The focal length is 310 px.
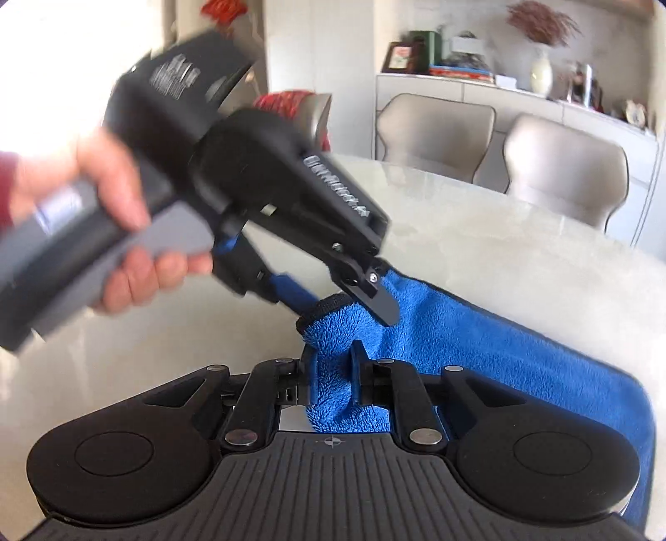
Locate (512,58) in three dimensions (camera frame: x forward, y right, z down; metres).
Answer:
(1.032, 0.842, -1.034)

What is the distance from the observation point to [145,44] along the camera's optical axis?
2362 millimetres

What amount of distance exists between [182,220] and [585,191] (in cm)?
110.3

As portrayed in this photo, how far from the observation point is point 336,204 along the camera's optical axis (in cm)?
12.1

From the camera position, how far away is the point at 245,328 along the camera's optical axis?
261 millimetres

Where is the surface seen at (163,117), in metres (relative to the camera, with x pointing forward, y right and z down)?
(0.101, -0.069, -0.064)

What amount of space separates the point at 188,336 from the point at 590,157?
1135 mm

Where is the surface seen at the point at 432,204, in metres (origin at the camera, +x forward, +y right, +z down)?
(0.453, 0.150, -0.110)

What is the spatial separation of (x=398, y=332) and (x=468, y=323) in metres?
0.060

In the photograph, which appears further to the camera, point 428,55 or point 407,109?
point 428,55

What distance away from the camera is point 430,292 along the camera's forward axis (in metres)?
0.264

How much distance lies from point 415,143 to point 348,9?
0.810 m

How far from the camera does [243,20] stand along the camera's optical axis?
226.6cm

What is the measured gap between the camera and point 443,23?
1142 mm

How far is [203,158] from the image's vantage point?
0.374 ft

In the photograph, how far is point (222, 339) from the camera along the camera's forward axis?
250 mm

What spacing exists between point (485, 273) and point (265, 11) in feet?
6.451

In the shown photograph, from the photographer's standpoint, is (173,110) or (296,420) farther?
(296,420)

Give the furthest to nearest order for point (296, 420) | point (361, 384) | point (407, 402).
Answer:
point (296, 420), point (361, 384), point (407, 402)

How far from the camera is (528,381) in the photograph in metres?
0.182

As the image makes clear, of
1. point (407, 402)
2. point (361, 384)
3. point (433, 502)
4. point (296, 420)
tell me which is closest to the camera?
point (433, 502)

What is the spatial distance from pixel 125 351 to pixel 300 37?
1740 millimetres

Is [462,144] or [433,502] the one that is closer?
[433,502]
